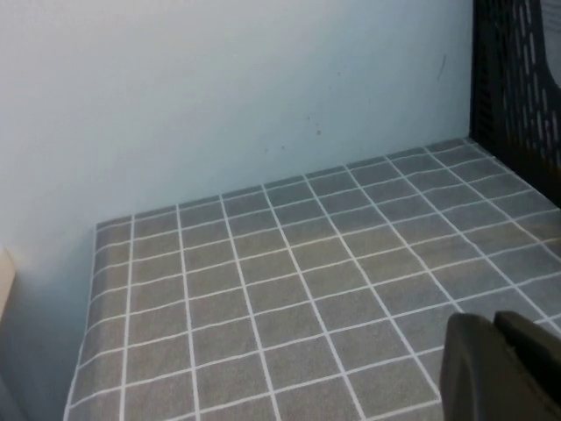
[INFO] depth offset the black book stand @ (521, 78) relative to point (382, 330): 13.2 centimeters
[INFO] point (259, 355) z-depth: 38.5 centimeters
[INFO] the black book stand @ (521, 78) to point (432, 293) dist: 25.1 centimeters
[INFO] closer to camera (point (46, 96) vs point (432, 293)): Point (432, 293)
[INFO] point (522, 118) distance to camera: 52.9 centimeters
